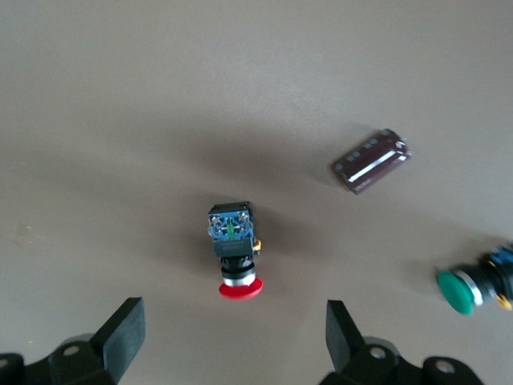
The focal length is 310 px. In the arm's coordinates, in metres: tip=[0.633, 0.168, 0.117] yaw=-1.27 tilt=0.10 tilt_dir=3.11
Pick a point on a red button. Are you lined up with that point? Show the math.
Red button: pixel (235, 249)
Going straight down, the gripper lands at: (247, 243)
Offset right in the picture ≈ -0.011 m
Offset up in the picture ≈ -0.005 m
Picture right, in the arm's axes = (cos(yaw), sin(yaw)) = (cos(-1.27), sin(-1.27)) = (0.296, -0.955)
Picture up, in the arm's axes = (-sin(yaw), cos(yaw)) = (0.955, 0.296)
Move = offset right × picture right + offset up × picture up = -0.011 × (0.296, -0.955) + (-0.005) × (0.955, 0.296) = (-0.008, 0.009) m
Target = tip + move = (0.633, 0.168) + (-0.008, 0.009) = (0.625, 0.177) m
Distance to move = √((-0.008)² + 0.009²) = 0.012 m
Lined up (within 0.02 m)? 0.012 < 0.02, so yes
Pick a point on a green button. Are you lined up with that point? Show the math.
Green button: pixel (472, 285)
Going straight down, the gripper lands at: (247, 243)
Offset right in the picture ≈ 0.189 m
Offset up in the picture ≈ -0.039 m
Picture right, in the arm's axes = (cos(yaw), sin(yaw)) = (cos(-1.27), sin(-1.27)) = (0.296, -0.955)
Picture up, in the arm's axes = (-sin(yaw), cos(yaw)) = (0.955, 0.296)
Move = offset right × picture right + offset up × picture up = 0.189 × (0.296, -0.955) + (-0.039) × (0.955, 0.296) = (0.019, -0.192) m
Target = tip + move = (0.633, 0.168) + (0.019, -0.192) = (0.652, -0.024) m
Distance to move = √(0.019² + (-0.192)²) = 0.193 m
Lined up (within 0.02 m)? 0.193 ≥ 0.02, so no
